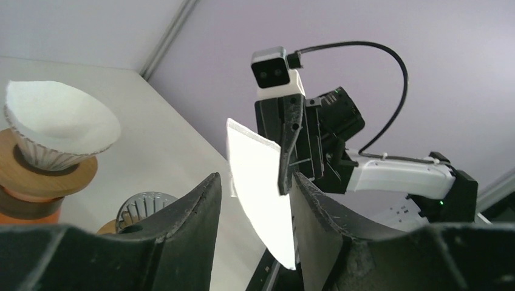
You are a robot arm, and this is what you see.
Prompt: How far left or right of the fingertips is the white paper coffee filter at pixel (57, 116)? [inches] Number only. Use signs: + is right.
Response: -8.6

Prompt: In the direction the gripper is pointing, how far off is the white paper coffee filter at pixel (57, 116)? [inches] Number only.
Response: 4.9

